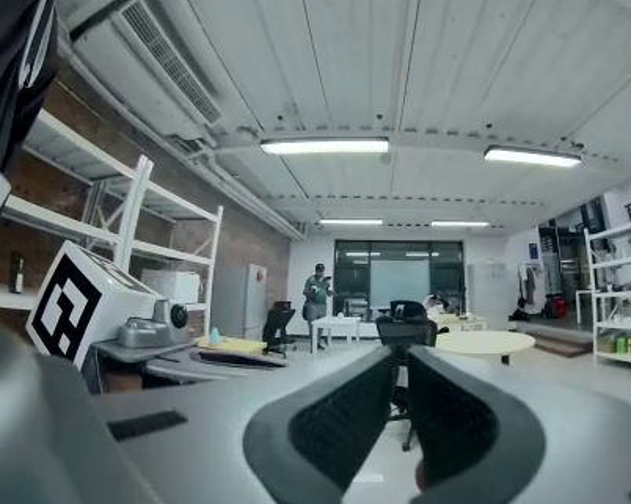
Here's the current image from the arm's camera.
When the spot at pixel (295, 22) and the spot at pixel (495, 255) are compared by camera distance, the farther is the spot at pixel (495, 255).
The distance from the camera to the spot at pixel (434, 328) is 1.49 m.
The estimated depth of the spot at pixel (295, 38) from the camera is 1.39 m.
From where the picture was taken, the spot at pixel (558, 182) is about 2.36 m away.
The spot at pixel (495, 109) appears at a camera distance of 1.55 m.
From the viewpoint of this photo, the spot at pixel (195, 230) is 3.12 m away.
